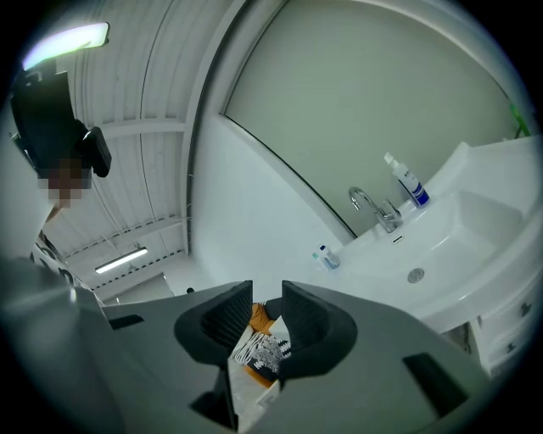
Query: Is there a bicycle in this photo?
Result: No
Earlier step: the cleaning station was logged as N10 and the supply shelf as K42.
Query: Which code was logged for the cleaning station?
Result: N10
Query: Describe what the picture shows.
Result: A tilted wide-angle view past a dark gripper shows a white washbasin with a chrome faucet and bottles, a mirror-like panel above it, and a white ceiling with strip lights.
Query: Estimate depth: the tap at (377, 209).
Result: 43 centimetres
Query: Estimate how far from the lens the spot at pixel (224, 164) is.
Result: 111 centimetres
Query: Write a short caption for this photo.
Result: Gripper camera view of a bathroom sink
